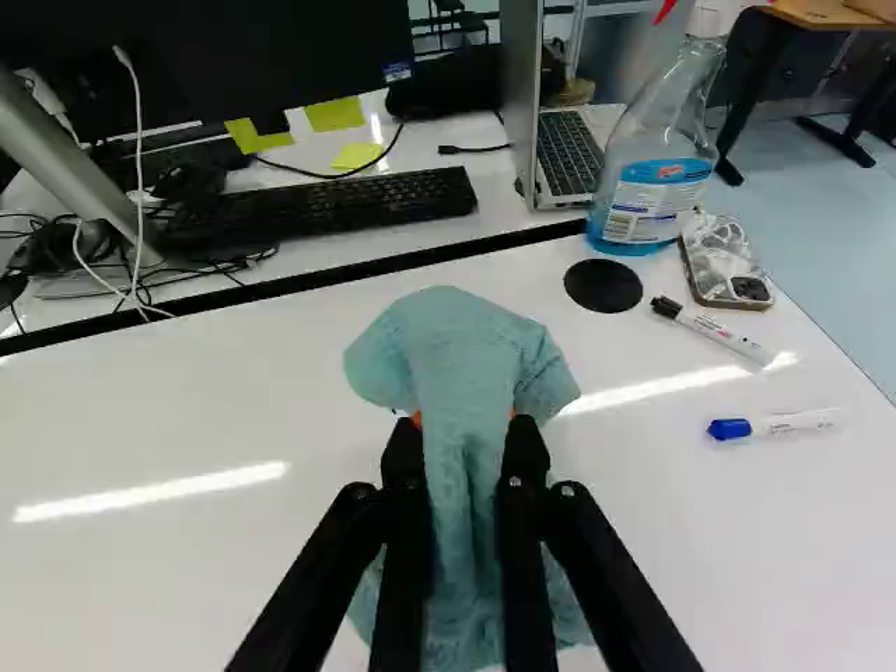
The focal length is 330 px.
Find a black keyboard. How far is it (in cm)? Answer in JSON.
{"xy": [322, 209], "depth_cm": 45.7}
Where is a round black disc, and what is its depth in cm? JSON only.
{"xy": [602, 286], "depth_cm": 39.3}
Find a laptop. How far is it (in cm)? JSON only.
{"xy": [557, 157], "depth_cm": 52.2}
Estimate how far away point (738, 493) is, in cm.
26.1
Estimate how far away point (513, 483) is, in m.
0.127
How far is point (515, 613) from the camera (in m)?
0.086
